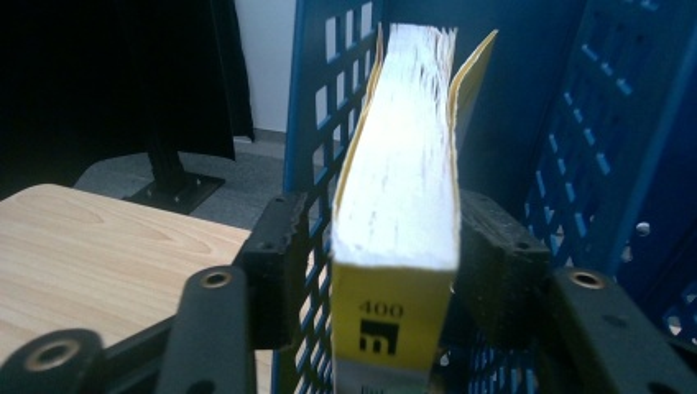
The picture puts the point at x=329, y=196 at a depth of 13 centimeters.
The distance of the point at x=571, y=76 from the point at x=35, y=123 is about 146 centimeters.
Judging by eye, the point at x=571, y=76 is 14 centimeters from the camera.
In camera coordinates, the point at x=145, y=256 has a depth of 35 centimeters.
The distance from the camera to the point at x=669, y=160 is 16 centimeters.
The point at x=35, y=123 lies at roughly 112 centimeters from the camera.
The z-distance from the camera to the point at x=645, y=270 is 19 centimeters.
